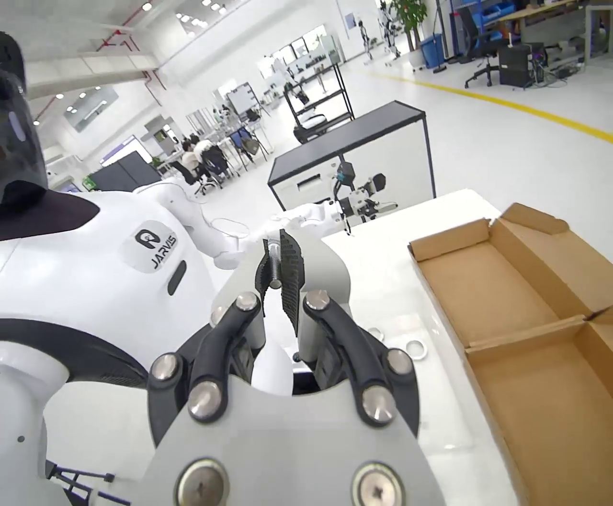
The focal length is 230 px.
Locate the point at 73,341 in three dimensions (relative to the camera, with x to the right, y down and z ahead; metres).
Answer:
(-0.264, 0.114, 0.263)

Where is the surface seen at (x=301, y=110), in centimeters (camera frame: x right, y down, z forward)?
(7.5, -163.4, 273.5)

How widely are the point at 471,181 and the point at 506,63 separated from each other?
2.255 meters

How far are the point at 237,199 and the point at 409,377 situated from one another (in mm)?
4018

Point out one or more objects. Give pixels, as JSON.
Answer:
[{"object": "threaded bolt", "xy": [275, 261]}]

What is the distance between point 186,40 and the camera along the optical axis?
5.059 m

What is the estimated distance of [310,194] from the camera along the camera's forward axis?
43.33 inches

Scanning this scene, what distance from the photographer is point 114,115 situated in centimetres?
515.7

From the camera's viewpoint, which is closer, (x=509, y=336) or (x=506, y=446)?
(x=506, y=446)

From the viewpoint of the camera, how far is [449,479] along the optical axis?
339 mm

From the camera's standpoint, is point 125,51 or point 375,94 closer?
point 375,94

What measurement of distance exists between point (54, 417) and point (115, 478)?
1520 mm

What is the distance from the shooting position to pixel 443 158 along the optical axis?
2.086 m

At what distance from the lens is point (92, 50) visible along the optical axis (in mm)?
4591

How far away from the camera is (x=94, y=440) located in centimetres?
168.7

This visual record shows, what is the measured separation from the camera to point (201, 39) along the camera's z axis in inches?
195.42

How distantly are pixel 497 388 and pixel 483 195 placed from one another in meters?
1.648

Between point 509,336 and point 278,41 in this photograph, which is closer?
point 509,336
